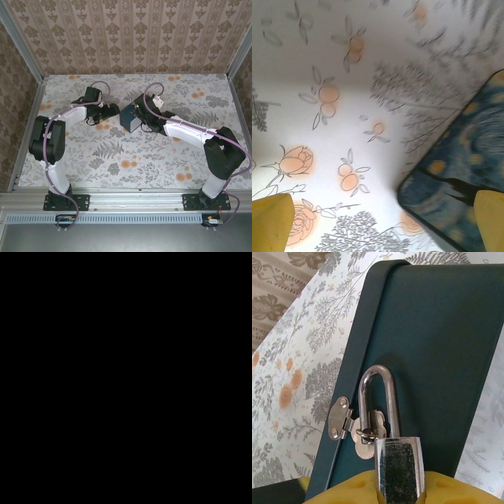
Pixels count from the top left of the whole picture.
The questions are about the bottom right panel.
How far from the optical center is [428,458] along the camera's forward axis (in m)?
0.093

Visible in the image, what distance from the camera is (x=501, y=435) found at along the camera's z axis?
12.7 centimetres

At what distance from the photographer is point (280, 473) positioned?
41.6cm

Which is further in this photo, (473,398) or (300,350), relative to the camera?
(300,350)

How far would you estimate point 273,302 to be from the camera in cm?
49.1

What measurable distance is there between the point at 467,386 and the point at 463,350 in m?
0.013

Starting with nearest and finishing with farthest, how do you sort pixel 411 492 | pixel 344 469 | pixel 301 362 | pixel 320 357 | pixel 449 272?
pixel 411 492 < pixel 449 272 < pixel 344 469 < pixel 320 357 < pixel 301 362

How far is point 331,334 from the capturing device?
37.9 cm

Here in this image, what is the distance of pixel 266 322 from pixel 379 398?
484mm

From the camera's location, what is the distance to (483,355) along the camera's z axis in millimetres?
87

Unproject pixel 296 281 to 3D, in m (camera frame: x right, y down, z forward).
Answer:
(-0.141, -0.167, 0.466)

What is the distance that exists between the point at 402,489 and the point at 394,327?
6.6 cm

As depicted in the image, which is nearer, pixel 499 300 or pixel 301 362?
pixel 499 300

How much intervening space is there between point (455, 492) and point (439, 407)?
0.031 metres

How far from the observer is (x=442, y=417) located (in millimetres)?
92

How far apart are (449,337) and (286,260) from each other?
412 millimetres

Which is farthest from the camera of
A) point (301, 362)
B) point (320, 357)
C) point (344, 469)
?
point (301, 362)

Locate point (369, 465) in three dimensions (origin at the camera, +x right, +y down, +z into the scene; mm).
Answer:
(-3, 38, 111)

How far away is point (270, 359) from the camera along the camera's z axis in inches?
19.75

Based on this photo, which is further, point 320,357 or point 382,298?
point 320,357

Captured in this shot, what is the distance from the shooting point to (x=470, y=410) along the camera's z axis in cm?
8.7

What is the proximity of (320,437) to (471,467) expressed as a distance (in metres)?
0.285

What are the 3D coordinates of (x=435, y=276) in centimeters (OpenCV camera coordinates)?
(2.3, -4.1, 10.3)
